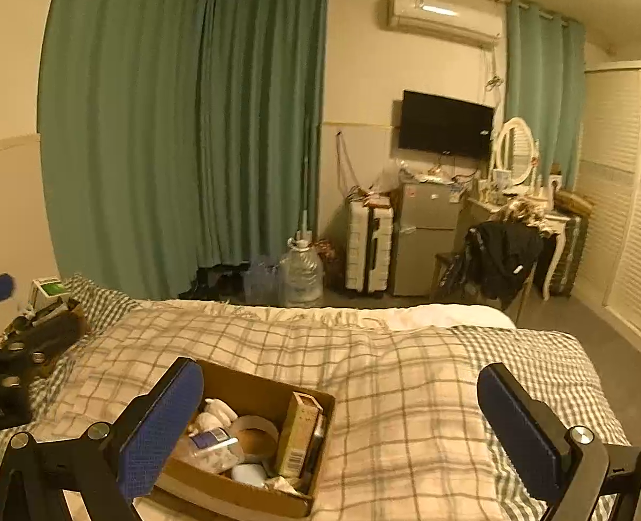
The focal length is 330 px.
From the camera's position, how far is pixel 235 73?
212.5cm

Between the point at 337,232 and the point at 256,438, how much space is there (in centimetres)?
212.7

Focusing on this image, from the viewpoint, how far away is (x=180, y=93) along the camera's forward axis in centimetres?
186.0

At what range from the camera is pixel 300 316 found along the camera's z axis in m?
0.896

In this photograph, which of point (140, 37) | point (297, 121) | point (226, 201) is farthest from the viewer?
point (226, 201)

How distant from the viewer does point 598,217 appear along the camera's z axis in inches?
75.52

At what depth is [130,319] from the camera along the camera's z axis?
696 mm

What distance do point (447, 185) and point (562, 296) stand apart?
142.2cm

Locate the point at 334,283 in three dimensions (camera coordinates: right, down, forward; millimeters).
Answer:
(96, 162, 2327)

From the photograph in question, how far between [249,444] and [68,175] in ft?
3.746

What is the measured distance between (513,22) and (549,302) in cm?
230.2

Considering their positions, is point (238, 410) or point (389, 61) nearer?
point (238, 410)

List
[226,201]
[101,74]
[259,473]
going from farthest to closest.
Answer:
[226,201], [101,74], [259,473]

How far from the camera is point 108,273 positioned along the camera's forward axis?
1268mm

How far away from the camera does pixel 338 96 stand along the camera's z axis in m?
2.180

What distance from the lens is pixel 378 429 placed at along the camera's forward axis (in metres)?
0.441

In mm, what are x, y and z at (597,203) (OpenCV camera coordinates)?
(2216, -474, 1934)

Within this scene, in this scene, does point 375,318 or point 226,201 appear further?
point 226,201

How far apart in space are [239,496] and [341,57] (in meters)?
2.499

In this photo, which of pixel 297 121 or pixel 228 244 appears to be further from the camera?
pixel 228 244

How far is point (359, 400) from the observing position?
0.501 metres

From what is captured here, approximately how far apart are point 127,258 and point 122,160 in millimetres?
470

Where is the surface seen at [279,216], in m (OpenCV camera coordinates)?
(-0.313, -0.334, 2.493)
